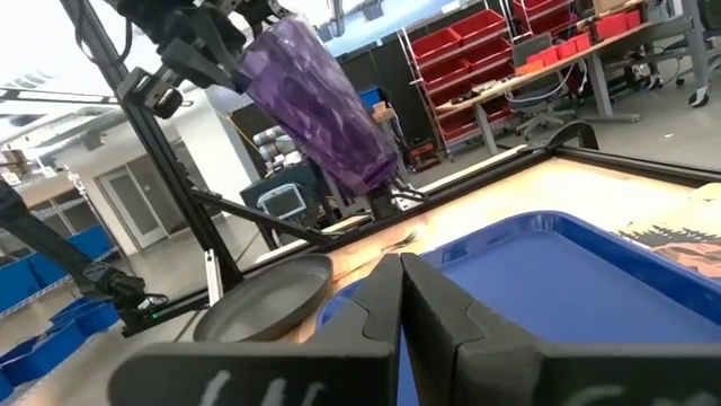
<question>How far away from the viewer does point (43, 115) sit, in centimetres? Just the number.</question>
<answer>396.2</answer>
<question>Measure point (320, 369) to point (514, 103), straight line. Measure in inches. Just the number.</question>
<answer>150.8</answer>
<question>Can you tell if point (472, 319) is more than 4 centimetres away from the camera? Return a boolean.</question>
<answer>True</answer>
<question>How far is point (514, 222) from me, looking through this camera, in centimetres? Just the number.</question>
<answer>49.2</answer>
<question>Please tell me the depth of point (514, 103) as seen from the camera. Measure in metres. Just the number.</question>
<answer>3.442</answer>
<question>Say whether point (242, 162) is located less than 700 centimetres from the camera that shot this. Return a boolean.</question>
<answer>True</answer>
